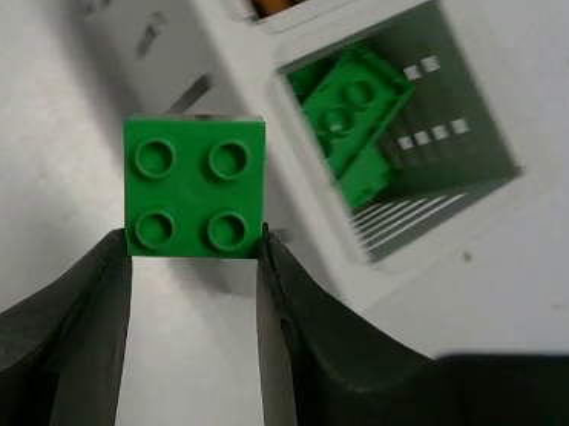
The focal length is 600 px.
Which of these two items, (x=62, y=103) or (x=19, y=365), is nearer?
(x=19, y=365)

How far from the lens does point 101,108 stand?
11.89 inches

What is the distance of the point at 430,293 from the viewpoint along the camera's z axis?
37.1 centimetres

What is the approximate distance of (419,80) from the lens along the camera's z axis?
10.06 inches

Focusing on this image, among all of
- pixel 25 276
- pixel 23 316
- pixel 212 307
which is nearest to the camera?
pixel 23 316

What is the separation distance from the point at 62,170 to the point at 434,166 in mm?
179

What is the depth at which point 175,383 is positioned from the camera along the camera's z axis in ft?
1.015

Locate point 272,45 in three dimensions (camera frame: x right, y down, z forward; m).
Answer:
(-0.004, -0.056, 0.199)

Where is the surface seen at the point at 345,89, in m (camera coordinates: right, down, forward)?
(0.025, -0.051, 0.250)

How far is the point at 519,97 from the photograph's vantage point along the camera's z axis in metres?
0.238

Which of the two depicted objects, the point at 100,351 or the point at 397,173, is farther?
the point at 397,173

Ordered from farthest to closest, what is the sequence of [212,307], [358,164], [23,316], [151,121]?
1. [212,307]
2. [358,164]
3. [151,121]
4. [23,316]

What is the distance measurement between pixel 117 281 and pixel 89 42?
8.58 inches

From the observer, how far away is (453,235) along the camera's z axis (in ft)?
0.727

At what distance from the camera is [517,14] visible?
0.412 meters

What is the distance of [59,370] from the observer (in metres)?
0.077

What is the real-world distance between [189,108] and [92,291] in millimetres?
150

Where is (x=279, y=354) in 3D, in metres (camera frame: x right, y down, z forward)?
(-0.001, 0.022, 0.094)

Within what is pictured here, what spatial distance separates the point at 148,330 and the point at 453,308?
0.607 feet

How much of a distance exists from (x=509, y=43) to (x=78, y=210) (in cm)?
29.8

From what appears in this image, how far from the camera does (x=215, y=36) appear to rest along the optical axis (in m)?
0.192

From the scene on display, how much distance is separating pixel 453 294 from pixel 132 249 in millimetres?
281
